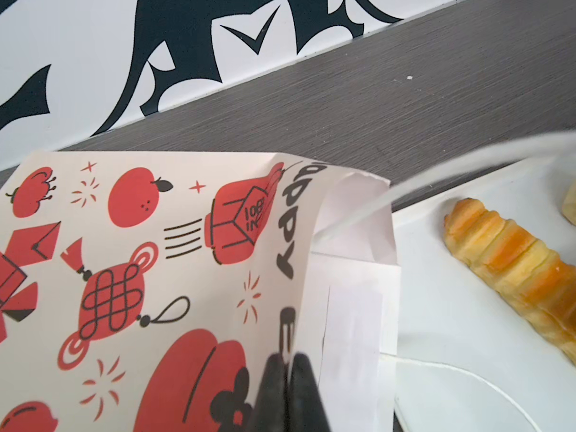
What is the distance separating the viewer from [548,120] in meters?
0.36

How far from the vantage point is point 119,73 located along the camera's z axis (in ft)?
1.28

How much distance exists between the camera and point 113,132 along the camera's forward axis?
41.6cm

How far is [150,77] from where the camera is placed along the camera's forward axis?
0.41 m

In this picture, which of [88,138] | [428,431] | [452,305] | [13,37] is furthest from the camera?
[88,138]

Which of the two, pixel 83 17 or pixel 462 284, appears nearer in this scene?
pixel 462 284

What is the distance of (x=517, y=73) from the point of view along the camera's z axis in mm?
400

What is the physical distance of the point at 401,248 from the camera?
29.4 cm

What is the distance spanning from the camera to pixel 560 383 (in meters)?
0.23

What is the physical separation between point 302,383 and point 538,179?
347mm

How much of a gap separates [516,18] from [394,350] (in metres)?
0.50

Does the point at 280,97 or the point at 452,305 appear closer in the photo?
the point at 452,305

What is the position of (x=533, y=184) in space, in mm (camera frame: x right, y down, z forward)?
(241, -30, 315)

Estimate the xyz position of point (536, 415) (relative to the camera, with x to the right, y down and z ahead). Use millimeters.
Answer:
(168, 126, 226)

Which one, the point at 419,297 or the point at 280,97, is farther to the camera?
the point at 280,97

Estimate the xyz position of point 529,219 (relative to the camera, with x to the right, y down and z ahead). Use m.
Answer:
(0.223, 0.002, 0.298)

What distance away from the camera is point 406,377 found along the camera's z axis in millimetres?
244

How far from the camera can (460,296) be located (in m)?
0.27

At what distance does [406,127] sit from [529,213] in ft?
0.48

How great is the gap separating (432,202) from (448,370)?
0.451ft

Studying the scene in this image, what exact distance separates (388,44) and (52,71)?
440 mm

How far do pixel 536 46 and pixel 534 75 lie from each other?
0.06 m

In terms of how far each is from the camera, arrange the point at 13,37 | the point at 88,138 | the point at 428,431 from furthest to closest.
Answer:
1. the point at 88,138
2. the point at 13,37
3. the point at 428,431
